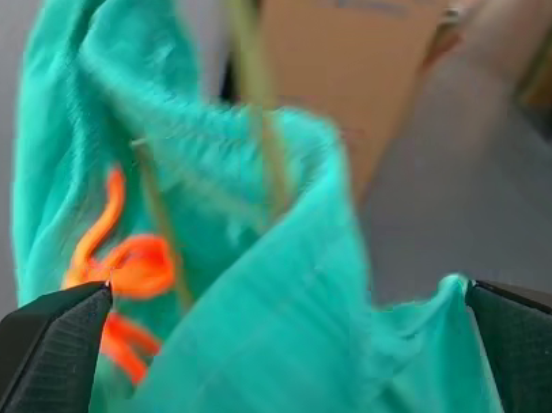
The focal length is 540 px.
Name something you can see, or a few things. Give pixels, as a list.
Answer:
- thin wire hanger (248,56)

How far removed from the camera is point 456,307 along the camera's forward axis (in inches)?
4.04

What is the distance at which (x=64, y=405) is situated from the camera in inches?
2.95

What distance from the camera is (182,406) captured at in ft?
0.274

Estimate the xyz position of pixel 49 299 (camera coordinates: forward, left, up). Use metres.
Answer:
(0.088, 0.039, -0.016)

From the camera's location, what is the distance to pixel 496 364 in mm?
99

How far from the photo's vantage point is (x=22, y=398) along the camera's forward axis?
6.3cm

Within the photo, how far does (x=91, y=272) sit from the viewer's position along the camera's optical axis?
12.8 centimetres

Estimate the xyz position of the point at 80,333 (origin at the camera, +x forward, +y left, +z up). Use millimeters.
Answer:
(85, 32, -21)

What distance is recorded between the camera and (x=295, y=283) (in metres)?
0.089

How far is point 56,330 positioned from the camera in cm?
7.6
